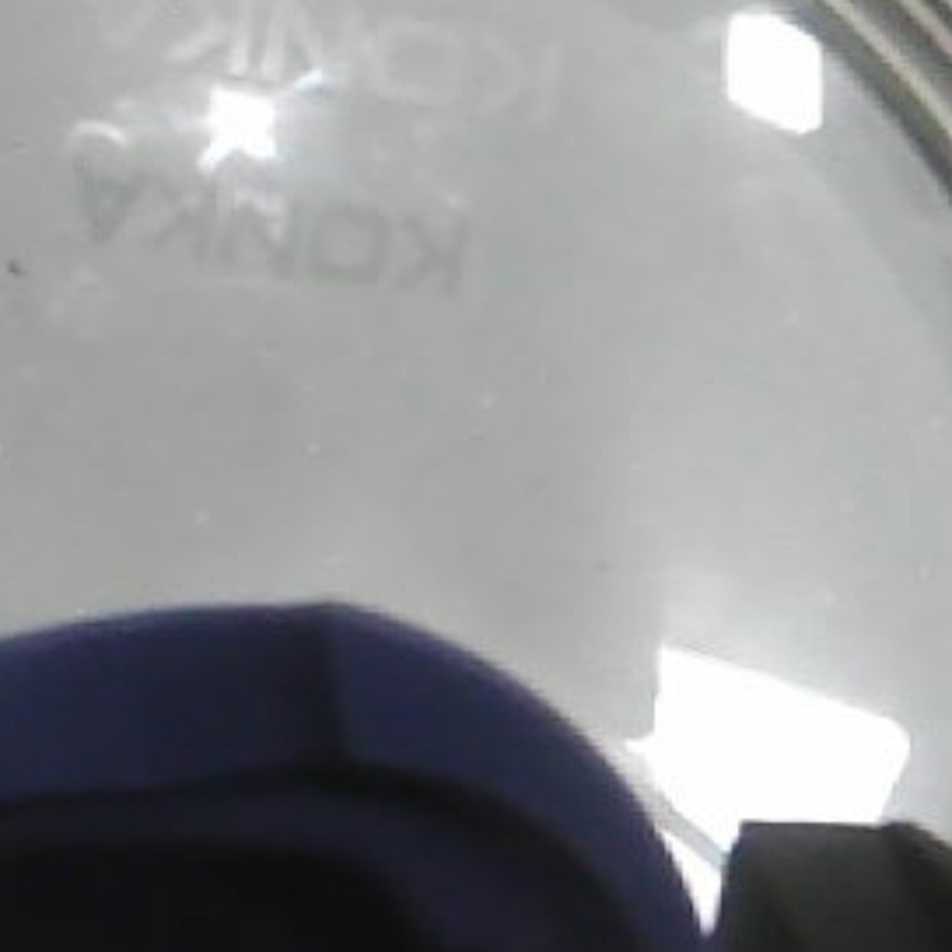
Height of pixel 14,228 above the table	0.0 cm
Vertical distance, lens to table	14.7 cm
